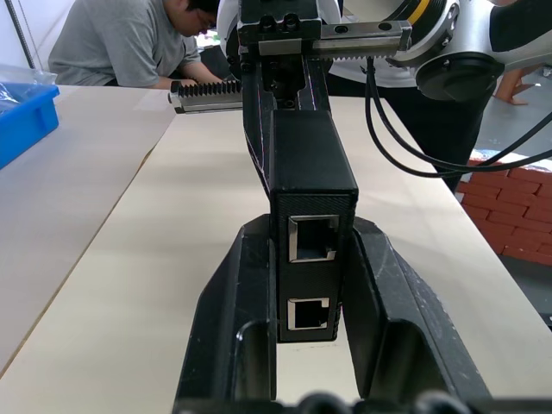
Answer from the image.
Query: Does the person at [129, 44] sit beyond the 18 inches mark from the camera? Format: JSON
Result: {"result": true}
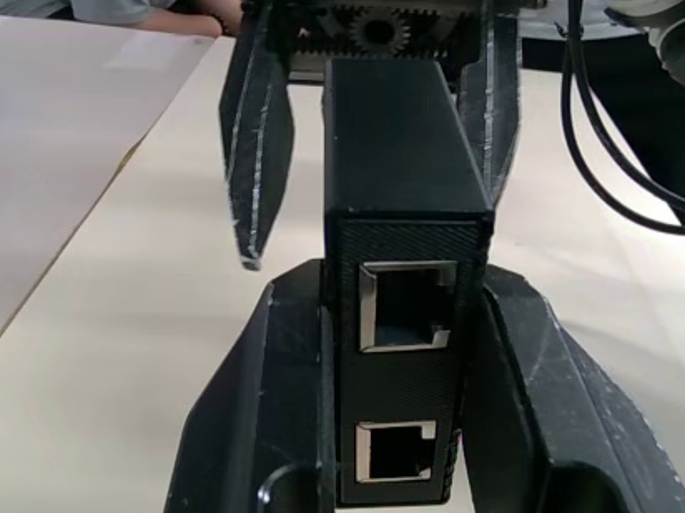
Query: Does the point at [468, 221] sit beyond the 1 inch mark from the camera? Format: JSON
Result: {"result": true}
